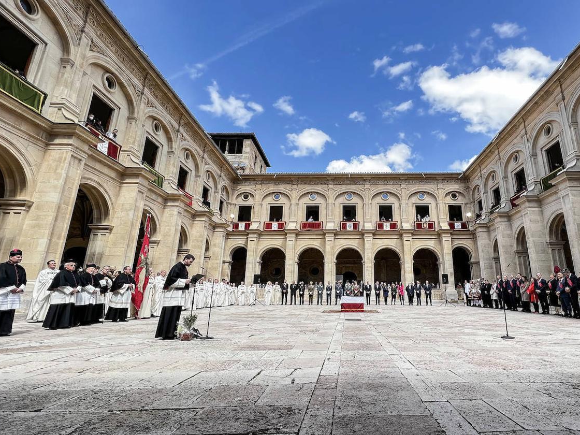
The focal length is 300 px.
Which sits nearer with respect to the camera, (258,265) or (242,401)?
(242,401)

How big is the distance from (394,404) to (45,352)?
4.58m

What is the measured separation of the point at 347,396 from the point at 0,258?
1262 centimetres

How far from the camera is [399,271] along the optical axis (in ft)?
96.6

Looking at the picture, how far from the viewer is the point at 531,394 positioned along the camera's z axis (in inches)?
94.4

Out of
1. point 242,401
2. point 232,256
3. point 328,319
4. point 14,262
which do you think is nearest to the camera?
point 242,401

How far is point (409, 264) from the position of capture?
2580 cm

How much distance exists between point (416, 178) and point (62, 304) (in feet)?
91.7

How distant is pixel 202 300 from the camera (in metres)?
16.6

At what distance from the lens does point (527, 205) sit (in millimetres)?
17483

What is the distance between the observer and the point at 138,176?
15429 mm

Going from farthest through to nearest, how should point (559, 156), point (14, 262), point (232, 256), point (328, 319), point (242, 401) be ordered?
point (232, 256) > point (559, 156) > point (328, 319) > point (14, 262) > point (242, 401)

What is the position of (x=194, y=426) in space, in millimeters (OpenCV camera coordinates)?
(-566, 1235, 1773)

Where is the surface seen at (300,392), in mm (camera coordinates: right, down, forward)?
(84, 1415, 2439)

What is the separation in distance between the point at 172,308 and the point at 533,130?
22.6 metres

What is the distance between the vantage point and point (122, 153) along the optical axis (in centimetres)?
1573

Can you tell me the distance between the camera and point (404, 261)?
26.0 m

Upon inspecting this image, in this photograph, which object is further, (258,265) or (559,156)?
(258,265)

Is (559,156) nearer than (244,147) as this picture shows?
Yes

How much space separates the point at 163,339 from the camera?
553 cm

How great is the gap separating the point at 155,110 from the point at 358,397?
19.6 metres

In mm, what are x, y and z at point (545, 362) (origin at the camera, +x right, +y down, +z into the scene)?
(3013, 1718, 3595)

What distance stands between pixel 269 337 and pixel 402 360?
8.83 feet
